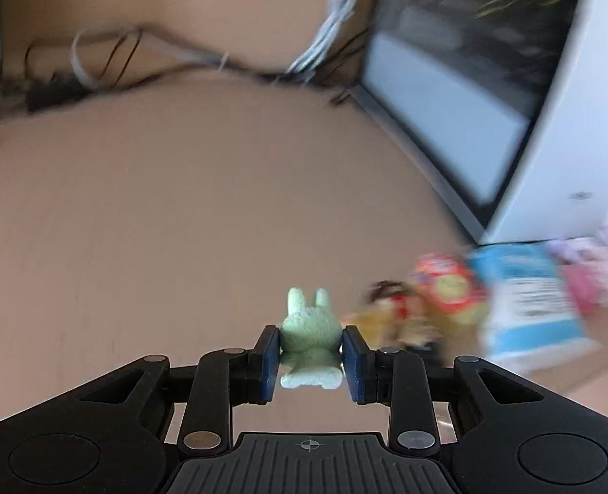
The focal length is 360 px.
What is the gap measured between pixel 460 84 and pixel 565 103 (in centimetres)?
12.8

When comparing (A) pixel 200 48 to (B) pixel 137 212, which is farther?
(A) pixel 200 48

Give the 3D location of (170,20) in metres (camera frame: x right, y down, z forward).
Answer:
(-0.206, -0.351, 0.461)

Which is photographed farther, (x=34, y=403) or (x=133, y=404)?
(x=34, y=403)

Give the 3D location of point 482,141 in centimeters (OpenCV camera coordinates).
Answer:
(16.6, -10.0, 30.6)

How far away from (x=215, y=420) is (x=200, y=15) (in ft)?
1.896

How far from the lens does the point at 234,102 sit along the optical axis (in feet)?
1.566

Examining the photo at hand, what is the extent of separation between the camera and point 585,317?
26.5 centimetres

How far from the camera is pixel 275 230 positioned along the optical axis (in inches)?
11.47

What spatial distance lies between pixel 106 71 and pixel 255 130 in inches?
11.78

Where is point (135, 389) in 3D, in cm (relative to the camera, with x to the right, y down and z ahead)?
(-4.0, 3.3, 7.6)

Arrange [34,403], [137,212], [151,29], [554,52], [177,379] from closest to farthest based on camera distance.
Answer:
[177,379]
[34,403]
[554,52]
[137,212]
[151,29]

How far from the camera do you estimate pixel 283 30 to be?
0.513m

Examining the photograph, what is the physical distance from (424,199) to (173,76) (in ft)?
1.428

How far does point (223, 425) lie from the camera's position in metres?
0.067

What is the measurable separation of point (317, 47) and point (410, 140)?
0.804ft

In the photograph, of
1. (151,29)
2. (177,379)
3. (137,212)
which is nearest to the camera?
(177,379)

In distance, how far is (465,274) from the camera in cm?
25.0

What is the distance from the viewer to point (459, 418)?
0.081 meters

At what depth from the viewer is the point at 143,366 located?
89mm

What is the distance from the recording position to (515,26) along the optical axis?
0.234 m
